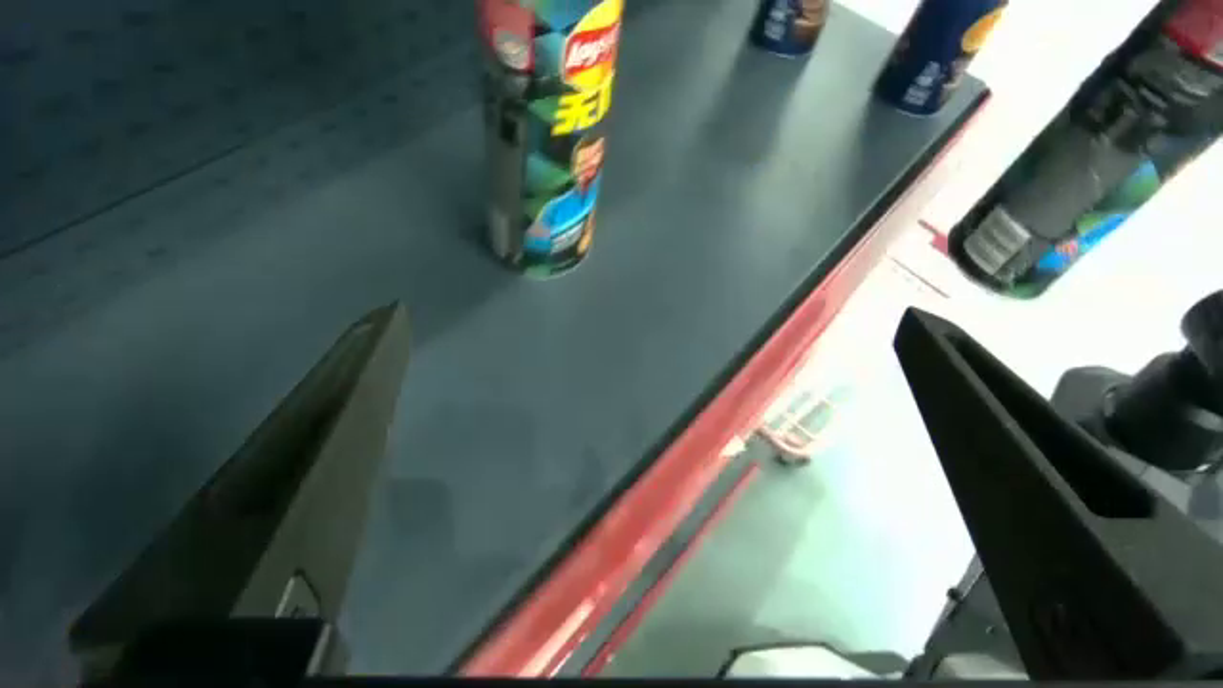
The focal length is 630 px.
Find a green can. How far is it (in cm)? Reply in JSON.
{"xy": [549, 142], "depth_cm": 30.7}
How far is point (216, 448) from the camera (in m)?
0.323
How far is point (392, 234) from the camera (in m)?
0.413
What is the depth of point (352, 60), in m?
0.391
